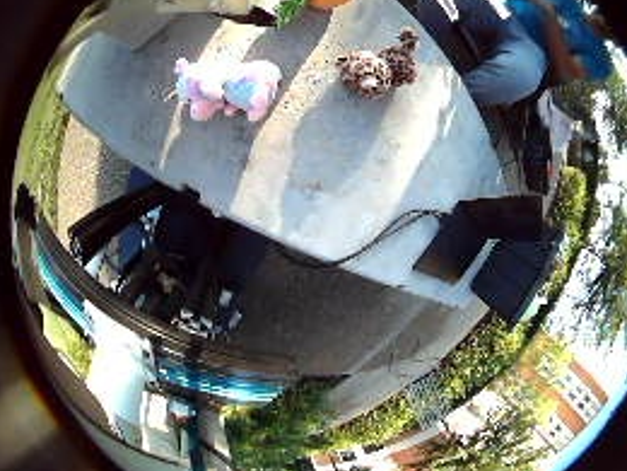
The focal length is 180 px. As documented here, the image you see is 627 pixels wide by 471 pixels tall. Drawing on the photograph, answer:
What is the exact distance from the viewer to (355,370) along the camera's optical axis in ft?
6.199

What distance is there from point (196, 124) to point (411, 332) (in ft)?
7.846

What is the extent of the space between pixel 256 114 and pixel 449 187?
488mm

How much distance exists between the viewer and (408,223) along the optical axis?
40.6cm

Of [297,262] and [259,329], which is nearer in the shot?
[297,262]

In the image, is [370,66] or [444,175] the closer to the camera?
[370,66]

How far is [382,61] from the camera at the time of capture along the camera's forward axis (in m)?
0.187

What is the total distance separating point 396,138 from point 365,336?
1.705 metres

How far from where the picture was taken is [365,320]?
1.404 metres

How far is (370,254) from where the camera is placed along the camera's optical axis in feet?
1.444

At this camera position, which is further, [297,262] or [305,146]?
[297,262]

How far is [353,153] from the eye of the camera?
31.0 centimetres

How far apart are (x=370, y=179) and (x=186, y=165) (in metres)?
0.345

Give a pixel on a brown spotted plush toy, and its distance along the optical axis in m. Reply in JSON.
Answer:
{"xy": [377, 68], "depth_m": 0.187}

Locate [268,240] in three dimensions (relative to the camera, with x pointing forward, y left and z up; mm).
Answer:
(554, 136, -16)

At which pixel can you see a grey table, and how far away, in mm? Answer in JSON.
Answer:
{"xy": [336, 177], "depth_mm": 328}

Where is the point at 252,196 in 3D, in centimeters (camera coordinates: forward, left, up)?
(31.8, 11.2, 6.7)

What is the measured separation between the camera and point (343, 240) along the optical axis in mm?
402

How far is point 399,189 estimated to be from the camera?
365 millimetres

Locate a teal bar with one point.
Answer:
[220, 382]
